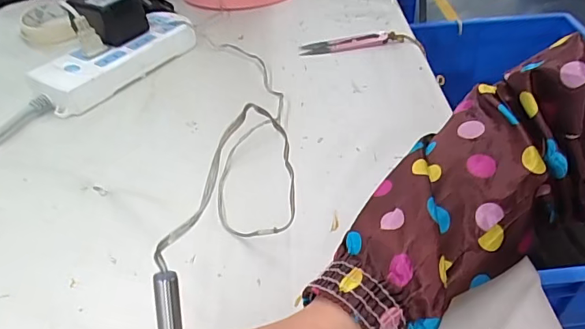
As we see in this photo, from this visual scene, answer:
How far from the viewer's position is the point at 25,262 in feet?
1.17

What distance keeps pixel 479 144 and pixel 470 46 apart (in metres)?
1.00

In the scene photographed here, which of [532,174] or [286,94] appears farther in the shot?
[286,94]

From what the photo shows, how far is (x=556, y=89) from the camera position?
26.7cm

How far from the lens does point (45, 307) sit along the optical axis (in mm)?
323

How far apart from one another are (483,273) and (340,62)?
0.32 metres

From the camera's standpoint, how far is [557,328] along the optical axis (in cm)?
25.1

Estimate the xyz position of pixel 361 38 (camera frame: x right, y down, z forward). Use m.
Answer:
(0.083, -0.146, 0.545)

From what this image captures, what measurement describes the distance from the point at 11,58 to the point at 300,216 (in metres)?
0.46

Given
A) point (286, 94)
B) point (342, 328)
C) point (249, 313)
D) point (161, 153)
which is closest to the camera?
point (342, 328)

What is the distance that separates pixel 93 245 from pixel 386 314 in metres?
0.24

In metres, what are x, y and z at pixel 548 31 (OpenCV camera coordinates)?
(0.692, -0.359, 1.202)

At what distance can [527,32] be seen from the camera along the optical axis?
119.4 centimetres

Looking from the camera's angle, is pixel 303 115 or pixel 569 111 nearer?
pixel 569 111

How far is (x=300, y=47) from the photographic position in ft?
1.83

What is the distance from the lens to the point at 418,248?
239mm

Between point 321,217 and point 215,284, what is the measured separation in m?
0.09

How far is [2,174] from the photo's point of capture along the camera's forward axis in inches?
17.11

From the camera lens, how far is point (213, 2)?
2.211ft

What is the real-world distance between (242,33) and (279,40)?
0.184 ft

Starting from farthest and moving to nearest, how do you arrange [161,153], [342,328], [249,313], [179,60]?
1. [179,60]
2. [161,153]
3. [249,313]
4. [342,328]

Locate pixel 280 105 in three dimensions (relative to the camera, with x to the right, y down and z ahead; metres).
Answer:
(-0.010, -0.058, 0.472)

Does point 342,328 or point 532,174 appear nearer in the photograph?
point 342,328
